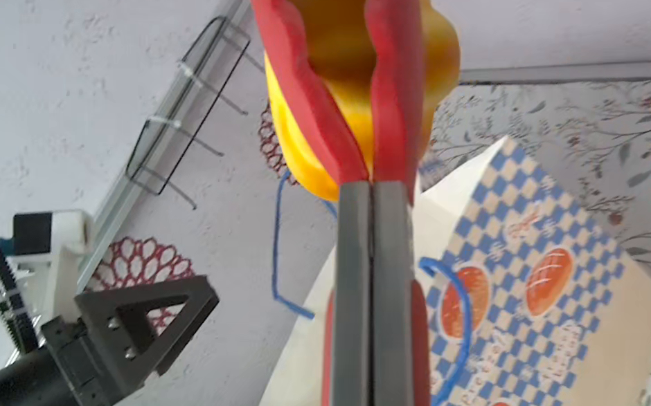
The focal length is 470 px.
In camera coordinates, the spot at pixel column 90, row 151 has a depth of 26 inches.
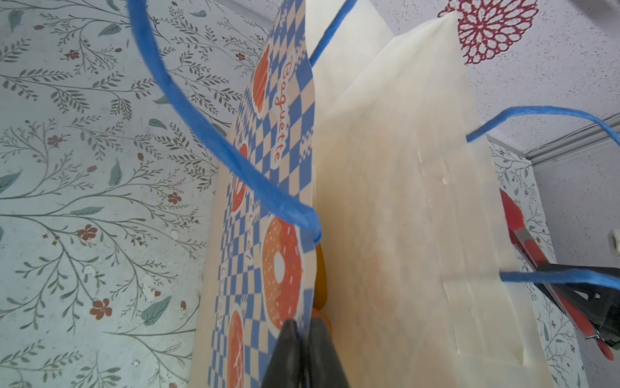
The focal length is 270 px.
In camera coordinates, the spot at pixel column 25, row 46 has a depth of 12 inches.
